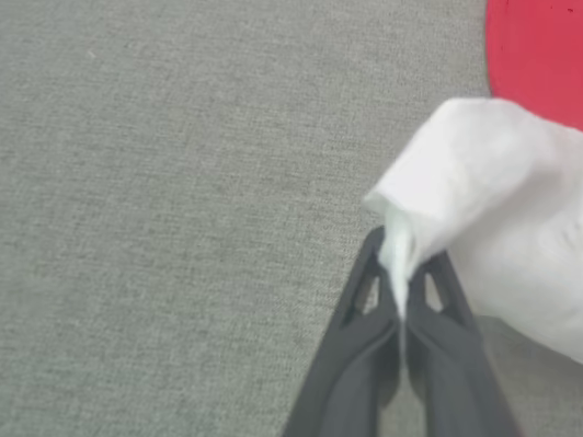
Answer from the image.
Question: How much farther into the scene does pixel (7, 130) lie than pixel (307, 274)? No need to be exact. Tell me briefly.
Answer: 52mm, approximately.

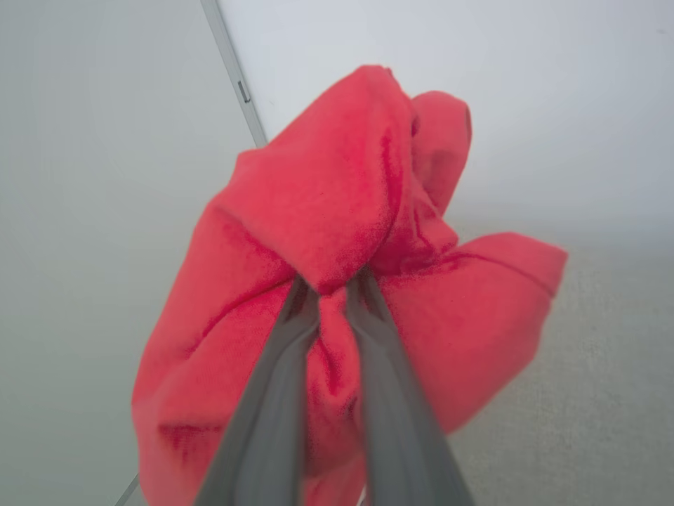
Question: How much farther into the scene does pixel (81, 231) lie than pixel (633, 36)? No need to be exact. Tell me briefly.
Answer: 91mm, approximately.

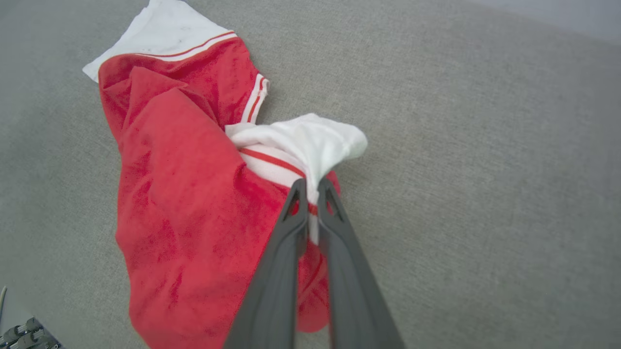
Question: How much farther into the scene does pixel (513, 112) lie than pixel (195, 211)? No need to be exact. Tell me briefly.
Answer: 70mm, approximately.

